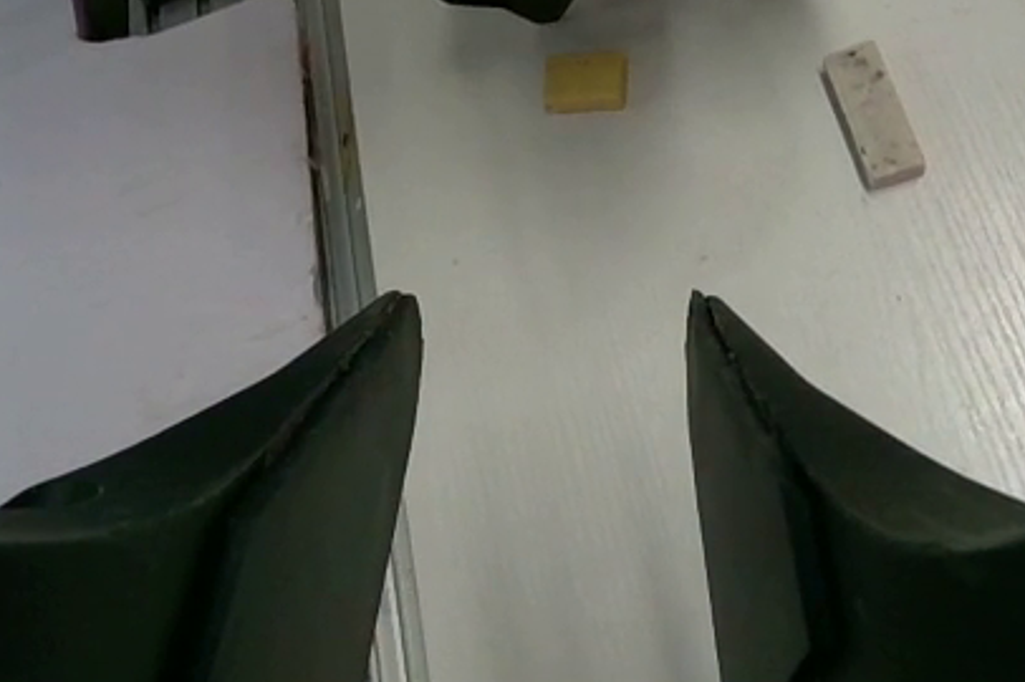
Q: Is the grey eraser more than 5.9 centimeters in width? True or false?
A: False.
